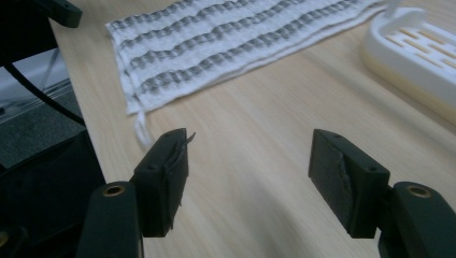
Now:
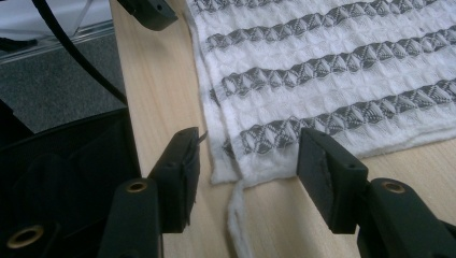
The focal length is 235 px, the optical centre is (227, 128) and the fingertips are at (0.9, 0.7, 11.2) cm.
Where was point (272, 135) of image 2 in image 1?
[158, 81]
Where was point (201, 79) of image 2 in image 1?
[119, 66]
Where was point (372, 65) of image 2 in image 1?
[221, 35]
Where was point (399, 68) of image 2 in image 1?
[237, 34]
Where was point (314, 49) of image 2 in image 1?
[187, 35]
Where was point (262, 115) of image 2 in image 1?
[153, 73]
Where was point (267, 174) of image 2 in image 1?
[159, 102]
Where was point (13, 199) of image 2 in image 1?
out of view
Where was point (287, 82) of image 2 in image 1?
[170, 55]
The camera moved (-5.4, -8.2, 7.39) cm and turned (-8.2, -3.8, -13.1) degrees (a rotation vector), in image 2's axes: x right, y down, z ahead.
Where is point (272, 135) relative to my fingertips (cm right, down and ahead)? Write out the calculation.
Same point in image 1: (158, 81)
Lens distortion: small
Without the rotation = (158, 81) rotated by (8.2, 3.8, 13.1) degrees = (188, 33)
Disparity in y = 33 - 135 = -102 px
Pixels from centre = 33 - 128 = -95 px
Depth = (focal length × move down - pixels from centre × move ahead) / disparity = (235 × (-8.2) - (-95) × 7.39) / (-102) = (-1927 - (-702.05)) / (-102) = -1224.95 / (-102) = 12.0 cm
Right of the camera = (x - centre x) × depth / focal length = (272 - 227) × 12.0 / 235 = 2.3 cm
Down from the camera = (y - centre y) × depth / focal length = (135 - 128) × 12.0 / 235 = 0.4 cm
Offset = (right, down, depth) - fingertips = (2.3, 0.4, 12.0) - (0.9, 0.7, 11.2) = (1.4, -0.3, 0.8) cm
Would the fingertips close on that exact spot? maybe
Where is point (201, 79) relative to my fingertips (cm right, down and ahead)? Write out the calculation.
Same point in image 1: (119, 66)
Lens distortion: small
Without the rotation = (119, 66) rotated by (8.2, 3.8, 13.1) degrees = (153, 8)
Disparity in y = 8 - 79 = -71 px
Pixels from centre = 8 - 128 = -120 px
Depth = (focal length × move down - pixels from centre × move ahead) / disparity = (235 × (-8.2) - (-120) × 7.39) / (-71) = (-1927 - (-886.8)) / (-71) = -1040.2 / (-71) = 14.7 cm
Right of the camera = (x - centre x) × depth / focal length = (201 - 227) × 14.7 / 235 = -1.6 cm
Down from the camera = (y - centre y) × depth / focal length = (79 - 128) × 14.7 / 235 = -3.1 cm
Offset = (right, down, depth) - fingertips = (-1.6, -3.1, 14.7) - (0.9, 0.7, 11.2) = (-2.5, -3.8, 3.5) cm
Would the fingertips close on that exact spot? no
